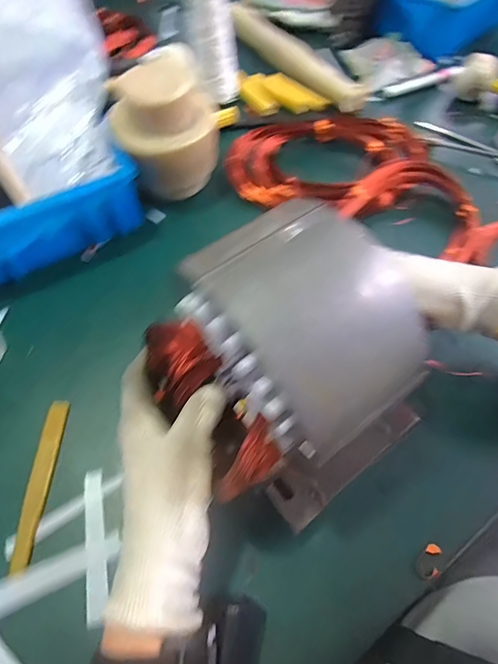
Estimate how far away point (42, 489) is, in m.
0.33
